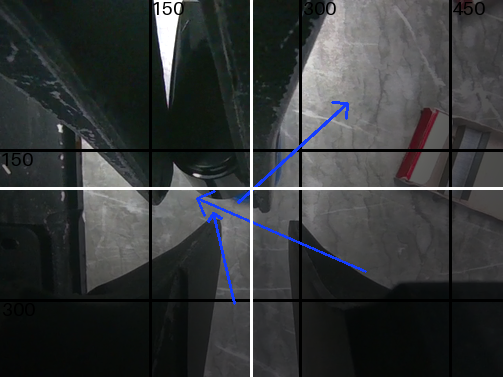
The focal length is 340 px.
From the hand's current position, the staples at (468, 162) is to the right.
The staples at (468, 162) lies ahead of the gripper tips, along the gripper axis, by 35 millimeters.
